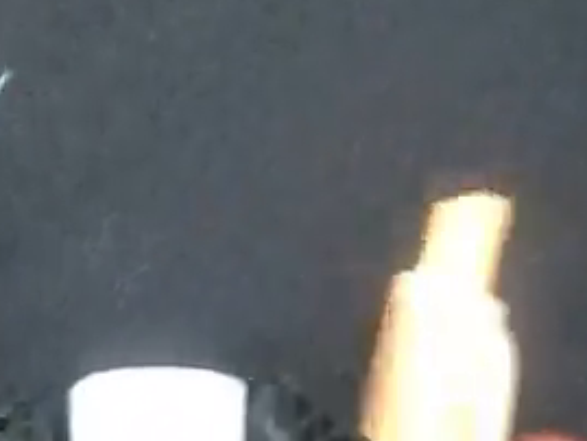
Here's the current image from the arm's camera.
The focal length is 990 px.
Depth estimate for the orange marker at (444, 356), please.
Its depth is about 125 mm.
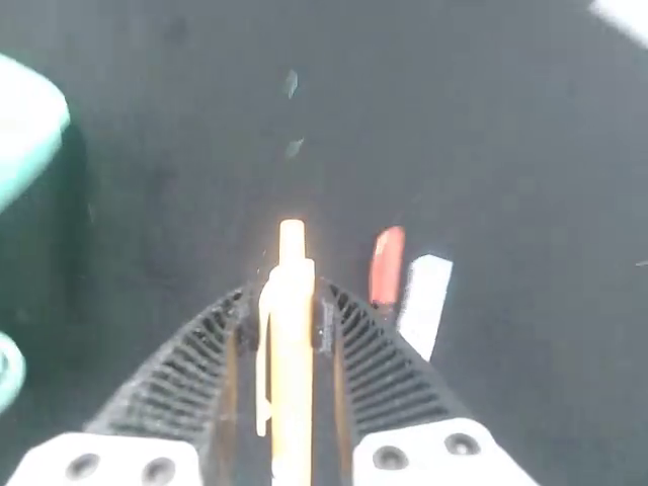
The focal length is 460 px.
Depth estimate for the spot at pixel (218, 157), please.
Its depth is about 257 mm.
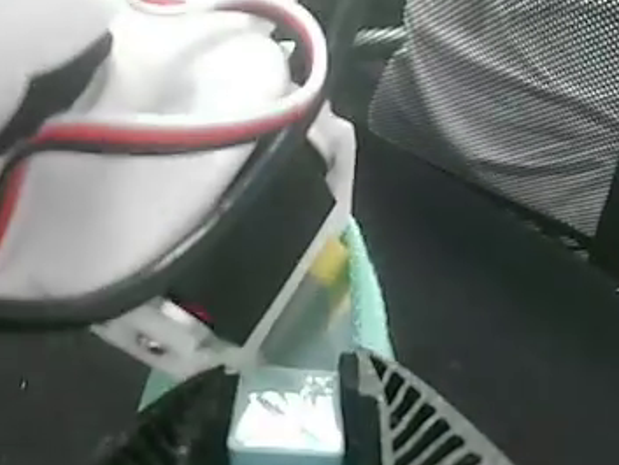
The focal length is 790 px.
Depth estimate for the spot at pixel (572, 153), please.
Its depth is about 516 mm.
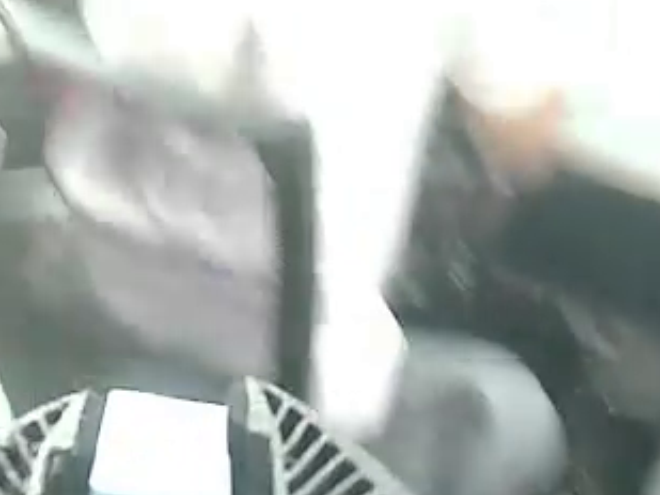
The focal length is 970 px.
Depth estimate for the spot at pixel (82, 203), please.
Its depth is about 678 mm.
